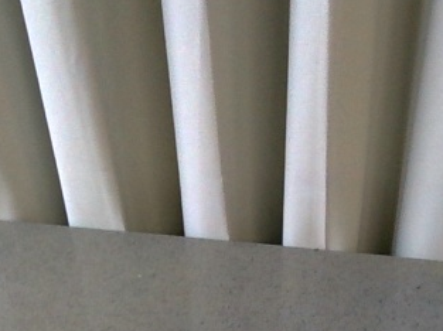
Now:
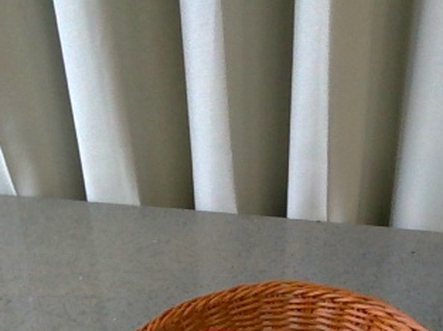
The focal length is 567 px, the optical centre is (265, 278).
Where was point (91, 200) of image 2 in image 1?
[73, 225]
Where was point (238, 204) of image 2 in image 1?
[230, 230]
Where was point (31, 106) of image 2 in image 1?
[4, 127]
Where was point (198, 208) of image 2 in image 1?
[188, 234]
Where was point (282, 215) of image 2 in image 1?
[277, 242]
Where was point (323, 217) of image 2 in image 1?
[321, 244]
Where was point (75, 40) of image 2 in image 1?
[47, 58]
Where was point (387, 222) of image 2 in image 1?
[390, 250]
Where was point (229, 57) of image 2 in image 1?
[217, 77]
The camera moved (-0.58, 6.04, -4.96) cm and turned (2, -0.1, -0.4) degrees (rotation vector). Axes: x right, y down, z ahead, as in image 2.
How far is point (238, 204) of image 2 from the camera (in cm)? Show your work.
Match in image 1: (230, 230)
Lens distortion: small
Without the rotation = (230, 230) rotated by (-2, 0.1, 0.4) degrees = (231, 250)
Disparity in y = 250 - 204 = 46 px
Pixels from centre = 250 - 278 = -28 px
Depth = (focal length · move down - pixels from centre · move ahead) / disparity = (567 · 6.04 - (-28) · (-4.96)) / 46 = (3424.68 - 138.88) / 46 = 3285.8 / 46 = 71.4 cm
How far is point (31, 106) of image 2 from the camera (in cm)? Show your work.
Match in image 1: (4, 127)
Lens distortion: small
Without the rotation = (4, 127) rotated by (-2, 0.1, 0.4) degrees = (8, 146)
Disparity in y = 146 - 106 = 40 px
Pixels from centre = 146 - 278 = -132 px
Depth = (focal length · move down - pixels from centre · move ahead) / disparity = (567 · 6.04 - (-132) · (-4.96)) / 40 = (3424.68 - 654.72) / 40 = 2769.96 / 40 = 69.2 cm
